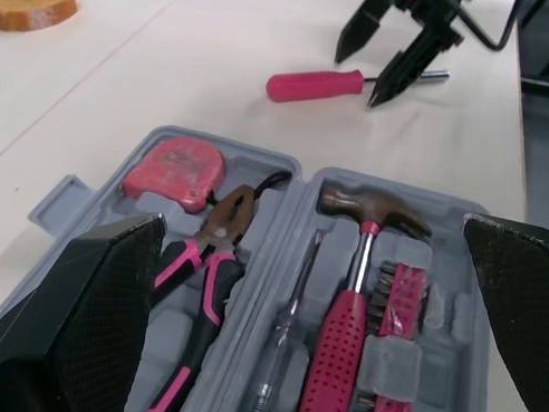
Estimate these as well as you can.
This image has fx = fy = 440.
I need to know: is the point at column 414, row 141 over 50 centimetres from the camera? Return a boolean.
False
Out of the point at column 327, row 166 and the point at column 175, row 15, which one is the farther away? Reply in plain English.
Between the point at column 327, row 166 and the point at column 175, row 15, the more distant from the lens is the point at column 175, row 15.
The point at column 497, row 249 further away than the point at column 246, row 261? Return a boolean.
False
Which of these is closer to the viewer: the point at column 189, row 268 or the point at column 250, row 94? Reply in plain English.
Looking at the point at column 189, row 268 and the point at column 250, row 94, what sits nearer the lens is the point at column 189, row 268.
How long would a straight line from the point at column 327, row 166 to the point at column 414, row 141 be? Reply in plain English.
The straight-line distance between the point at column 327, row 166 and the point at column 414, row 141 is 8.1 centimetres.
